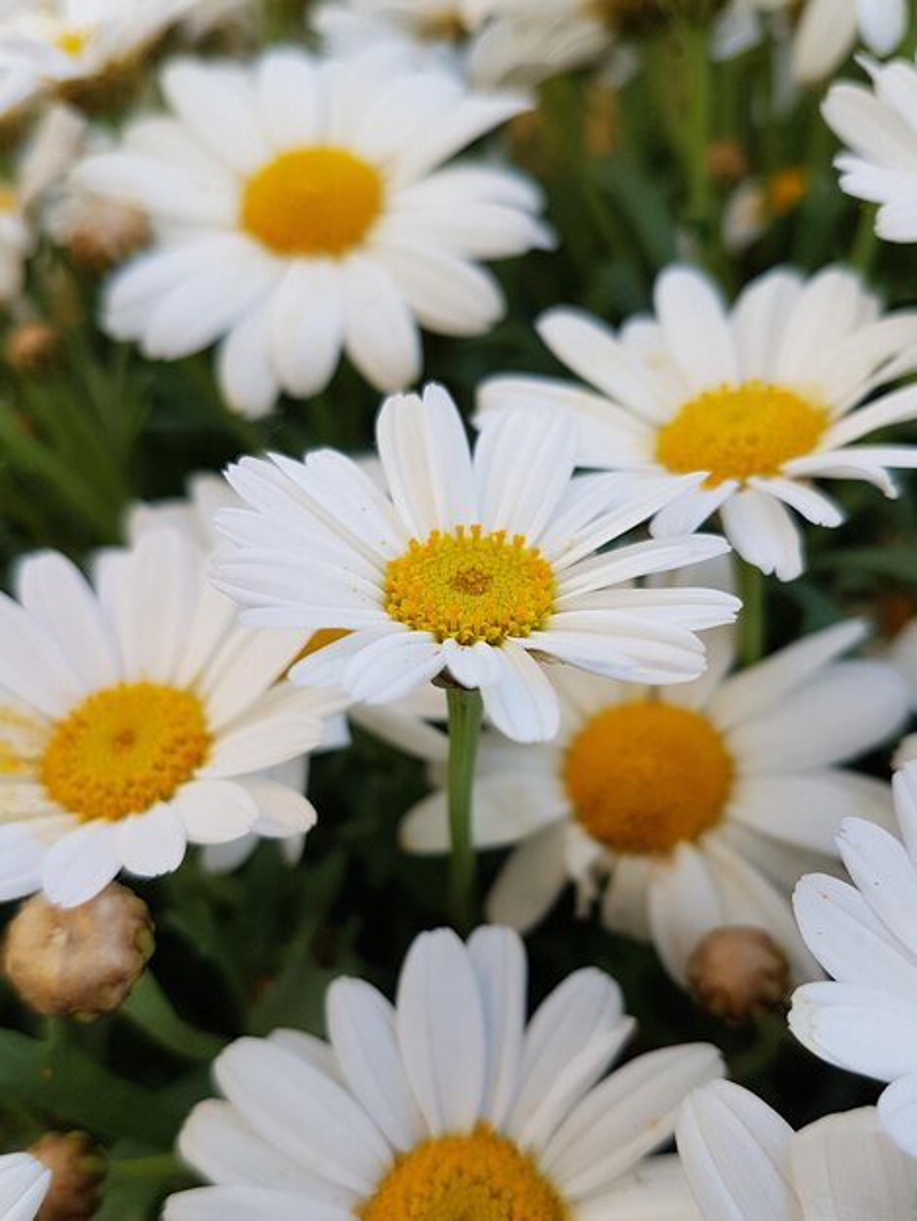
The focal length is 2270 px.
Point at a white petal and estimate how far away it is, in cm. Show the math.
Position in the image: (443, 1032)
Endpoints: (432, 933), (453, 1130)
Span in the image = √((453 - 432)² + (1130 - 933)²) = 198 px
True span ≈ 1.5 cm
Depth = focal length · true span / span in the image = 2270 · 1.5 / 198 = 17.2 cm
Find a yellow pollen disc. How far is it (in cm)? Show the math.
Position in the image: (471, 586)
Endpoints: (385, 584), (553, 588)
Span in the image = √((553 - 385)² + (588 - 584)²) = 168 px
True span ≈ 1.2 cm
Depth = focal length · true span / span in the image = 2270 · 1.2 / 168 = 16.2 cm
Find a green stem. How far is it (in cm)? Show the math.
Position in the image: (463, 798)
Endpoints: (461, 931), (463, 687)
Span in the image = √((463 - 461)² + (931 - 687)²) = 244 px
True span ≈ 1.9 cm
Depth = focal length · true span / span in the image = 2270 · 1.9 / 244 = 17.7 cm
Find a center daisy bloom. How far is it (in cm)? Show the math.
Position in the image: (445, 1104)
Endpoints: (184, 1128), (718, 1073)
Span in the image = √((718 - 184)² + (1128 - 1073)²) = 537 px
True span ≈ 4.1 cm
Depth = focal length · true span / span in the image = 2270 · 4.1 / 537 = 17.3 cm
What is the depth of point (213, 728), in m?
0.18
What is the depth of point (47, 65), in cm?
22.5
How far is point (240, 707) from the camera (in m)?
0.18
